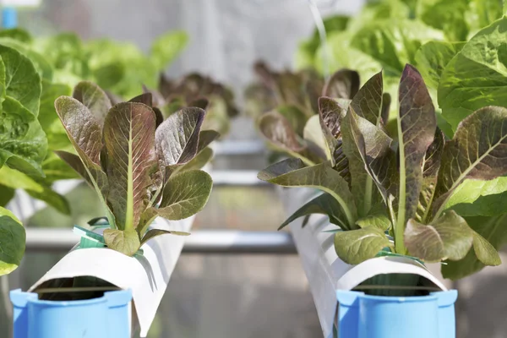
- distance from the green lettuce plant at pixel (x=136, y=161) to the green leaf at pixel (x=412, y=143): 25.1 cm
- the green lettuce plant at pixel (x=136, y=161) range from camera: 85.3 cm
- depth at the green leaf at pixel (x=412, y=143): 80.3 cm
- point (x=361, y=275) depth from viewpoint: 75.4 cm
